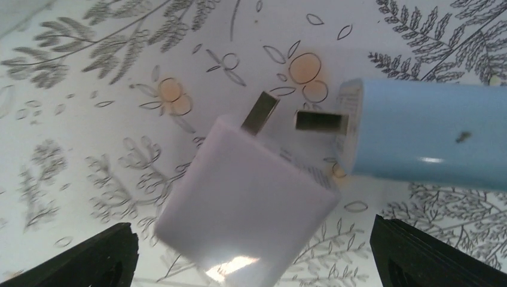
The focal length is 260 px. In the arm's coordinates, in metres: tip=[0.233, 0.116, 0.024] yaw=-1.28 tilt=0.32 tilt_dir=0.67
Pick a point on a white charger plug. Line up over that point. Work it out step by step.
White charger plug: pixel (252, 201)
Going straight down, the gripper lands at: (259, 237)
Error right in the picture ≈ 0.000 m
Error up in the picture ≈ 0.018 m
Picture right, in the arm's axes = (cos(yaw), sin(yaw)) = (cos(-1.28), sin(-1.28)) = (0.287, -0.958)
Picture up, in the arm's axes = (-sin(yaw), cos(yaw)) = (0.958, 0.287)
Move = error right × picture right + error up × picture up = 0.000 × (0.287, -0.958) + 0.018 × (0.958, 0.287) = (0.017, 0.005) m
Target = tip + move = (0.233, 0.116) + (0.017, 0.005) = (0.250, 0.121) m
Distance to move = √(0.017² + 0.005²) = 0.018 m
Lined up before the move (within 0.02 m)? 0.018 < 0.02, so yes
